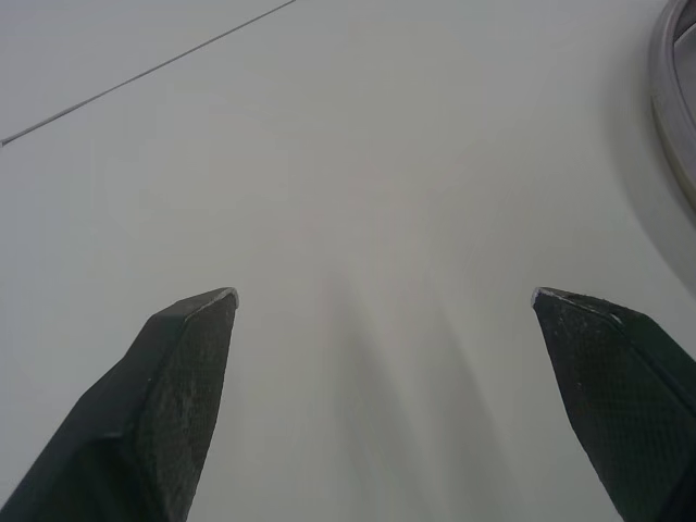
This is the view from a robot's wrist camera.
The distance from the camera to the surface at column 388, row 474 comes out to 13.3 cm.
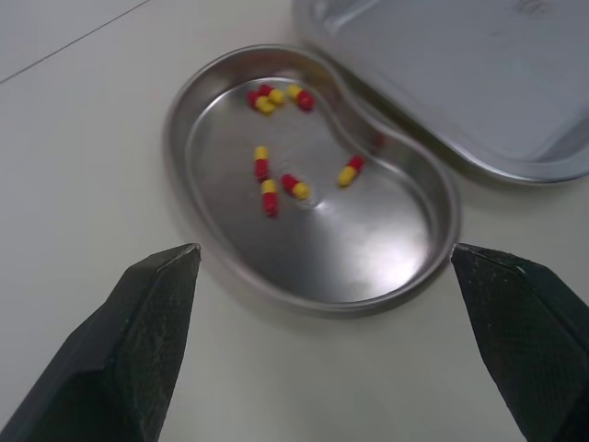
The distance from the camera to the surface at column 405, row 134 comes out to 19.5 cm.
